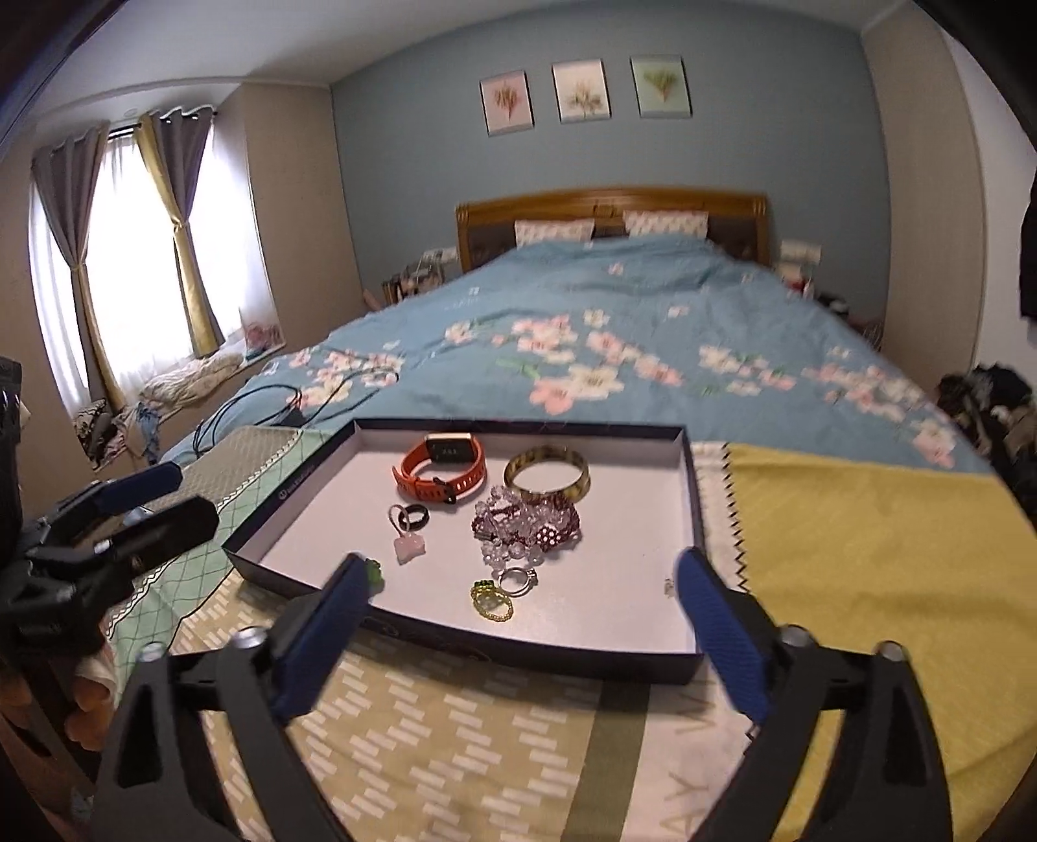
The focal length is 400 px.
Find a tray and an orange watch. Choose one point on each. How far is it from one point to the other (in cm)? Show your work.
Tray: pixel (599, 615), depth ≈ 19.3 cm
Orange watch: pixel (441, 448), depth ≈ 32.3 cm
Offset in the image plane ≈ 13.8 cm
Depth offset = 32.3 - 19.3 = 13.0 cm
Distance = sqrt(offset in the image plane^2 + depth offset^2) = sqrt(13.8^2 + 13.0^2) = 19.0 cm
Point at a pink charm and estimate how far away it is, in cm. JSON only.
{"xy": [408, 545], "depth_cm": 24.5}
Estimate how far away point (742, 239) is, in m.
1.65
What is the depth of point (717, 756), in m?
0.12
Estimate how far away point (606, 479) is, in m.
0.29
